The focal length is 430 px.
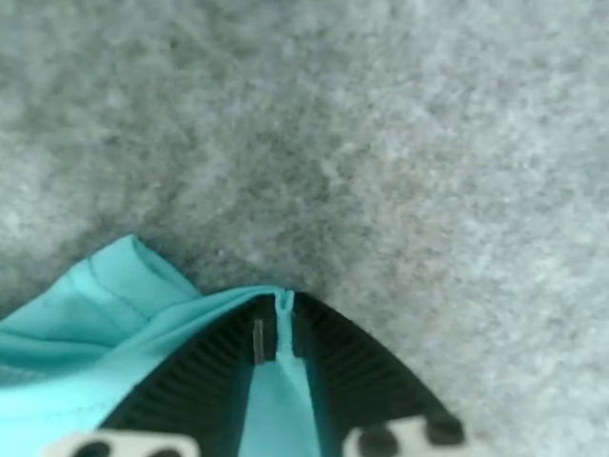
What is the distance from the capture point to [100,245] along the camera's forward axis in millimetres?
106

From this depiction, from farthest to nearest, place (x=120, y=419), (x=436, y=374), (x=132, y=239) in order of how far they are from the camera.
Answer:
(x=436, y=374)
(x=132, y=239)
(x=120, y=419)

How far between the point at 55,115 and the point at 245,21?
0.147 ft

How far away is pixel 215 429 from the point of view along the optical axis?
8.2cm

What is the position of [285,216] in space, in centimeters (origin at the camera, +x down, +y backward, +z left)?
(-0.3, -10.7, 0.4)

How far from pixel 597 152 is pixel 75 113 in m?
0.120

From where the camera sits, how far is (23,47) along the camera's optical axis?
84 millimetres

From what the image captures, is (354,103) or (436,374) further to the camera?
(436,374)

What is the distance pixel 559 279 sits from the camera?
4.84 inches

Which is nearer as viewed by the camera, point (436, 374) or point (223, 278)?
point (223, 278)

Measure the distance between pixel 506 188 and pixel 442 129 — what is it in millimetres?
25

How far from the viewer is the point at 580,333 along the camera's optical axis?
135 mm

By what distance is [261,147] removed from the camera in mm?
97

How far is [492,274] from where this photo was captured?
0.120 meters

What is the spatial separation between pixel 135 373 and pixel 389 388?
6.2cm

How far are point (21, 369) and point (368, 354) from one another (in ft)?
0.279

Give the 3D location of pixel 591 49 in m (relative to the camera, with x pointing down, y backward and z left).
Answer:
(-0.038, -0.091, -0.061)

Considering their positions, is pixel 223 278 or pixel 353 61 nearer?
pixel 353 61

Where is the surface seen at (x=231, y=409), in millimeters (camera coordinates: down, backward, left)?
(38, -91, 15)

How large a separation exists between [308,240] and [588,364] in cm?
10.7

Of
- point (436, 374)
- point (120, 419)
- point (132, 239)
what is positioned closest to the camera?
point (120, 419)

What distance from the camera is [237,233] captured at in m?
0.108

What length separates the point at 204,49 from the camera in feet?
0.284
